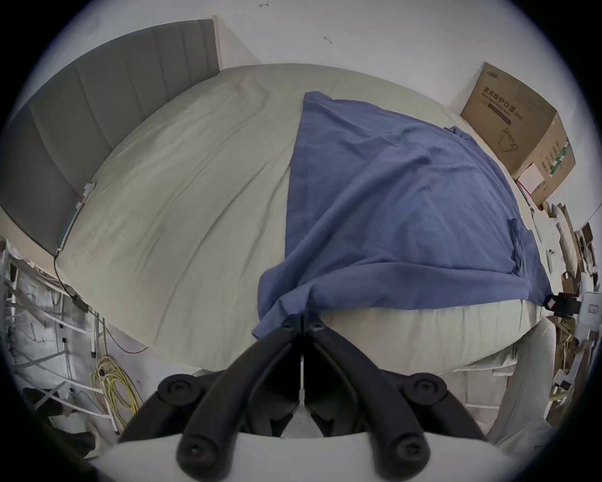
How far does point column 182, row 187 lie from the point of view of this shot?
A: 19.1 cm
B: 9.1 cm

A

Under 20 cm from the camera, point column 310, row 89?
A: No
B: Yes

A

I'd like to know which is nearer the camera: point column 217, row 347 or point column 404, row 131.
A: point column 217, row 347
B: point column 404, row 131

A

Order point column 227, row 208 and point column 405, row 334 by distance to the camera: which is closest?
A: point column 405, row 334
B: point column 227, row 208

A

Range to point column 178, row 297?
A: 30.5 cm
B: 13.9 cm

B

Please determine how far apart point column 227, row 208 and point column 405, row 334 are.
A: 46.4 cm
B: 22.8 cm
C: 11.2 cm

B

